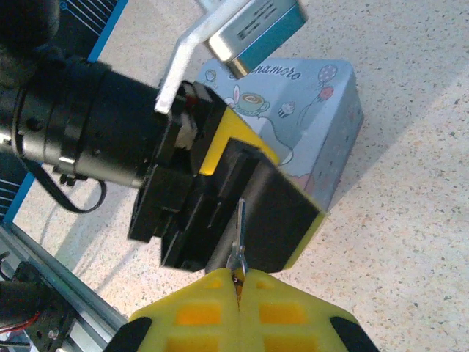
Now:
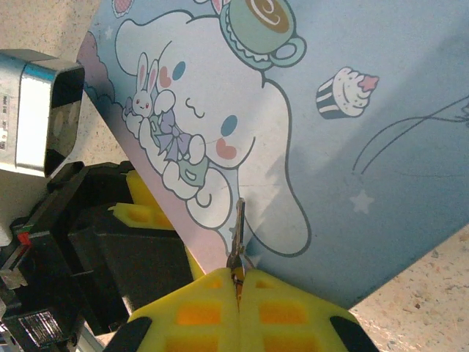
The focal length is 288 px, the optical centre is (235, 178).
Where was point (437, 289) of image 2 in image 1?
[331, 230]
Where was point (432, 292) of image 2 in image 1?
[329, 232]
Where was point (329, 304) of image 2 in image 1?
on the gripper
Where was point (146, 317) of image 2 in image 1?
on the gripper
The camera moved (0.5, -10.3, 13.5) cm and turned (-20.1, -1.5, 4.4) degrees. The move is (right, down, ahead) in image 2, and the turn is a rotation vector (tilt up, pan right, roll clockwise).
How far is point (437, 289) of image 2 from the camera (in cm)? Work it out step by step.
Match in image 1: (331, 230)
Lens distortion: small
Without the rotation = (331, 230) rotated by (20.1, 1.5, -4.4) degrees = (340, 120)
Parallax in y = 120 - 289 = -169 px
Pixels from centre = 120 - 178 = -58 px
Depth = (focal length × move down - pixels from centre × move ahead) / parallax = (288 × (-10.3) - (-58) × 13.5) / (-169) = (-2966.4 - (-783)) / (-169) = -2183.4 / (-169) = 12.9 cm
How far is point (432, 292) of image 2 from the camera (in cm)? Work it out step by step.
Match in image 1: (329, 232)
Lens distortion: small
Without the rotation = (329, 232) rotated by (20.1, 1.5, -4.4) degrees = (338, 122)
Parallax in y = 122 - 292 = -170 px
Pixels from centre = 122 - 178 = -56 px
Depth = (focal length × move down - pixels from centre × move ahead) / parallax = (288 × (-10.3) - (-56) × 13.5) / (-170) = (-2966.4 - (-756)) / (-170) = -2210.4 / (-170) = 13.0 cm
